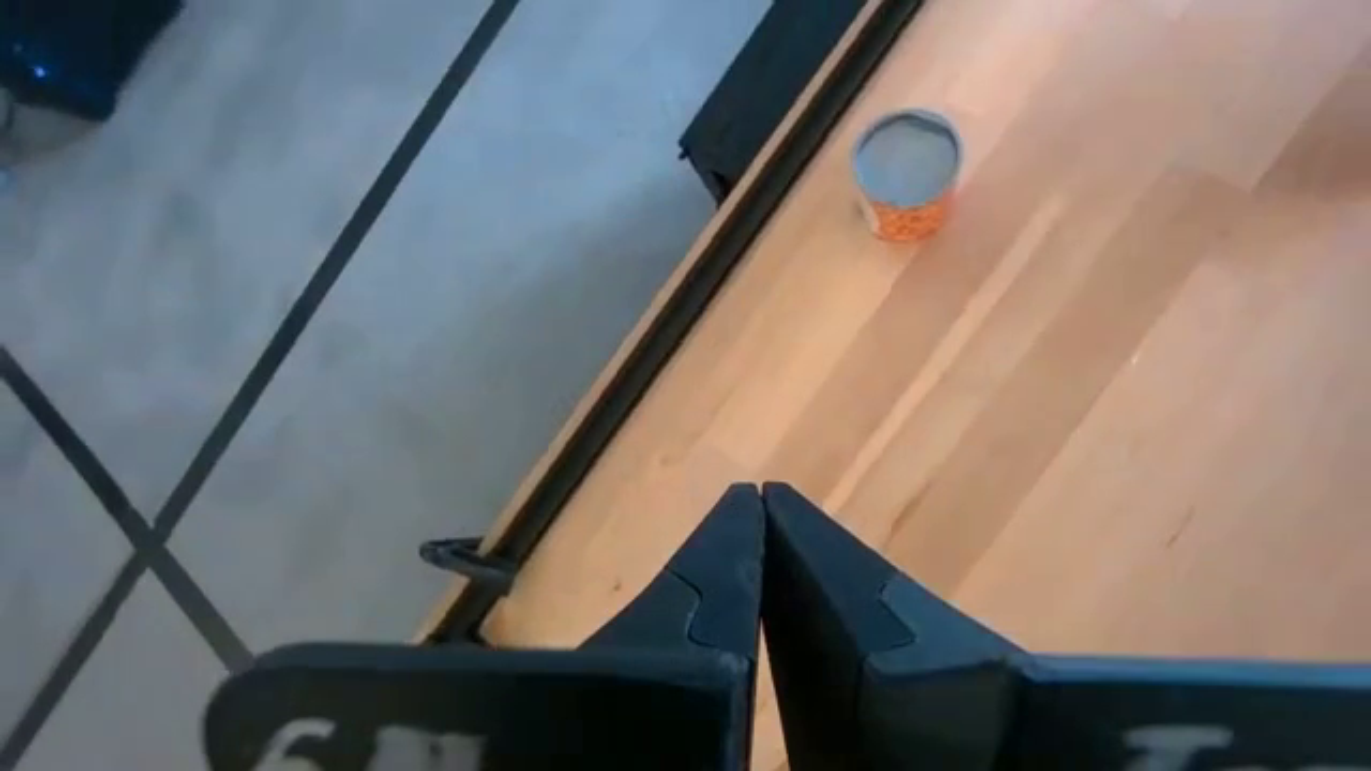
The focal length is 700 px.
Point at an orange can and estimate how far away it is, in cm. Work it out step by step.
Pixel: (907, 150)
Opposite edges: (907, 110), (907, 240)
Apparent span = 240 − 110 = 130 px
Real span ≈ 8.0 cm
Distance = focal length × real span / apparent span = 700 × 8.0 / 130 = 43.1 cm
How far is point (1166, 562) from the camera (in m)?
0.389
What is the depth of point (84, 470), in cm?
190.4
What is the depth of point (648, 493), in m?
0.491
